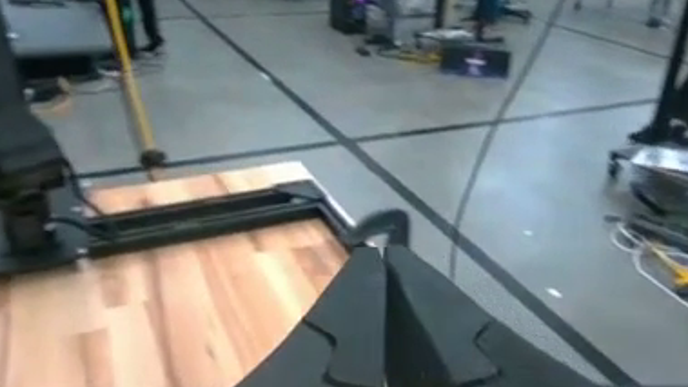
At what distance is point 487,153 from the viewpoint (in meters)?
3.224

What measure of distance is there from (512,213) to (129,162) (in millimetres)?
1891

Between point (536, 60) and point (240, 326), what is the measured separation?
4.721 meters

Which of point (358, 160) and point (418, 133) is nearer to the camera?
point (358, 160)

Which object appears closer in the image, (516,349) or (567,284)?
(516,349)

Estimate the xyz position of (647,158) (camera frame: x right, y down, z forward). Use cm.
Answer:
(143.7, -16.5, 281.0)

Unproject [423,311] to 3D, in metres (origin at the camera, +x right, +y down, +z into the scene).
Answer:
(0.011, 0.016, 0.079)

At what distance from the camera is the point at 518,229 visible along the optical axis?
2512mm

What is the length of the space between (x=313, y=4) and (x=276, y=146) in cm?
398.6

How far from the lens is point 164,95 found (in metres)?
3.907

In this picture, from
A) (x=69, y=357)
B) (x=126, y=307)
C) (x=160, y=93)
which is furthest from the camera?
(x=160, y=93)

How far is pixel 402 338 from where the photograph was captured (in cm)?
8.6

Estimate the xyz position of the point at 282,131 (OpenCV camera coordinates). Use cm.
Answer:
(-36.0, -36.0, 339.2)

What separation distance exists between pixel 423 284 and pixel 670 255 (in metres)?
2.564

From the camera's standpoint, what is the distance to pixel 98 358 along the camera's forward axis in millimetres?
564

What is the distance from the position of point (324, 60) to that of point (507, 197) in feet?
7.941

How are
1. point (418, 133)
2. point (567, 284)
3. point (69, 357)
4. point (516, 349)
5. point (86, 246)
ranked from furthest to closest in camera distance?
point (418, 133) → point (567, 284) → point (86, 246) → point (69, 357) → point (516, 349)

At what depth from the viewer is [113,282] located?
2.200 ft

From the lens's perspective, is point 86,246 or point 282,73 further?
point 282,73

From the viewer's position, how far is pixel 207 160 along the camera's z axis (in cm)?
300.0

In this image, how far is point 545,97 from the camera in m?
4.090

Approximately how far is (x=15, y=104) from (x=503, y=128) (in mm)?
3236

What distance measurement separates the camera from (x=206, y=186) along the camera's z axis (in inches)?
34.46
